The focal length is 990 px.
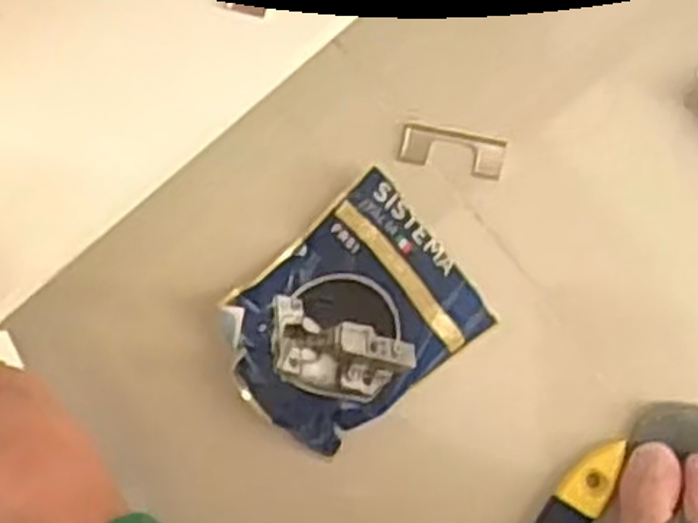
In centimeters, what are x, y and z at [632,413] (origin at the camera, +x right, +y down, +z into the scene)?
(17.1, 9.2, 59.2)

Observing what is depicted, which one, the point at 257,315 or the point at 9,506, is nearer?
the point at 9,506

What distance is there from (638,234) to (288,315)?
8.66 inches

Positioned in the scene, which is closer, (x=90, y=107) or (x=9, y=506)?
(x=9, y=506)

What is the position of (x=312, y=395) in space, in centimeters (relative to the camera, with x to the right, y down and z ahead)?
(-2.1, 7.9, 58.8)

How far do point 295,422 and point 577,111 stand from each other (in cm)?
25.2

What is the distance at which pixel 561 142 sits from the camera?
0.597 meters

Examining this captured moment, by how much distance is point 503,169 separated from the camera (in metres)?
0.603

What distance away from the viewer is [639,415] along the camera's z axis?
572 millimetres

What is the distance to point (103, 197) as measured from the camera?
1.929 feet

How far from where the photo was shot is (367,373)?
0.595 metres

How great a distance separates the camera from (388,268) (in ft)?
1.951

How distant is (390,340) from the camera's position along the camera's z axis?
1.943 ft

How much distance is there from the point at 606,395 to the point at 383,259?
0.528 ft

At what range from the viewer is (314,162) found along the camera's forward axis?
2.099 ft

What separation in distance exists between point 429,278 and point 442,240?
0.098 ft

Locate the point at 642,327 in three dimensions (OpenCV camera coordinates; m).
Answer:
(0.179, 0.040, 0.597)

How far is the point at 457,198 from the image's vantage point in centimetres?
60.7

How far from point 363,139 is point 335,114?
0.024 m

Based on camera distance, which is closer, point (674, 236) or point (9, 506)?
point (9, 506)

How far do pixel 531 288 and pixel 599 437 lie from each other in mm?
100
